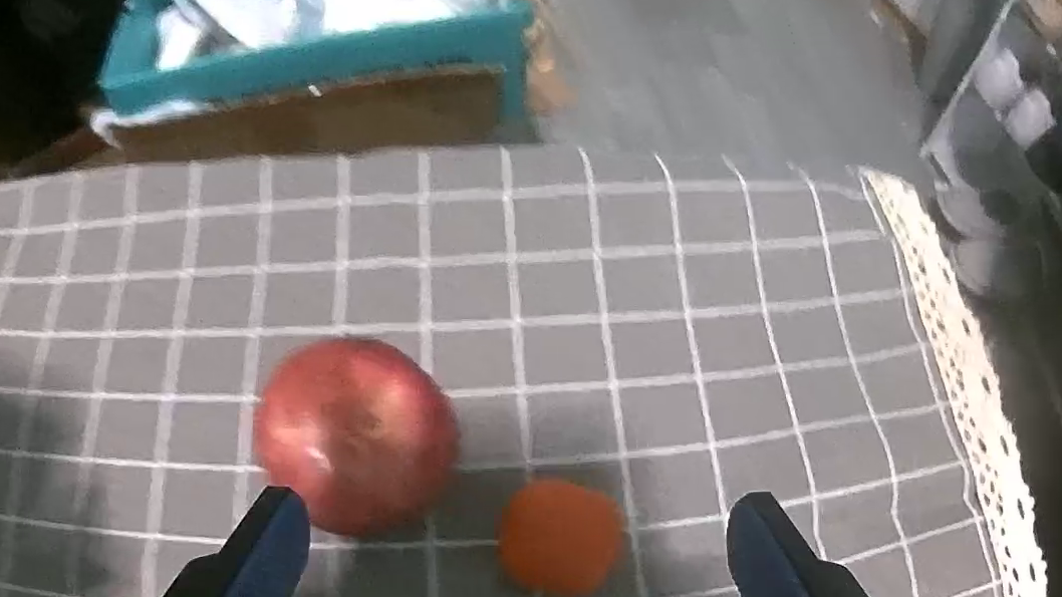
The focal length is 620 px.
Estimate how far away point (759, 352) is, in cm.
27.6
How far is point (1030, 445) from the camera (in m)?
0.649
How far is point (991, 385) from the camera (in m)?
0.248
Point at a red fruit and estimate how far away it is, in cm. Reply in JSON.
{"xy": [354, 428], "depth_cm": 19.4}
